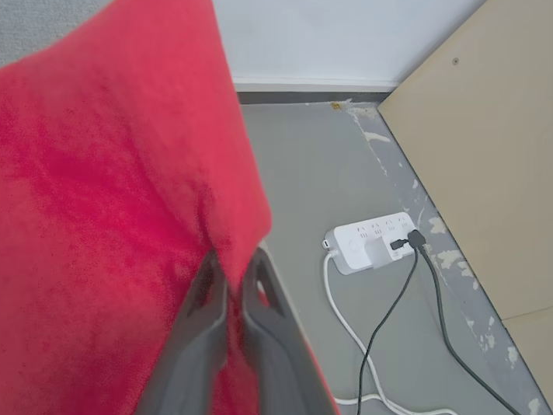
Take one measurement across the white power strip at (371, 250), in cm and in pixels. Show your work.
Physical size ≈ 8.1 cm
Edge pixels: (364, 221), (376, 267)
Size in the image = √((376 − 364)² + (267 − 221)²) = 48 px
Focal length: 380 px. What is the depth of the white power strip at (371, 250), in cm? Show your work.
Distance = focal length × physical size / size in the image = 380 × 8.1 / 48 = 64.1 cm
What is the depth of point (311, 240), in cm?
60.4
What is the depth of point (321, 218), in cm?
63.7
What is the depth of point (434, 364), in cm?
62.5
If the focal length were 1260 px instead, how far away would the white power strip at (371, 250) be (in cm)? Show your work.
Distance = focal length × physical size / size in the image = 1260 × 8.1 / 48 = 212.6 cm
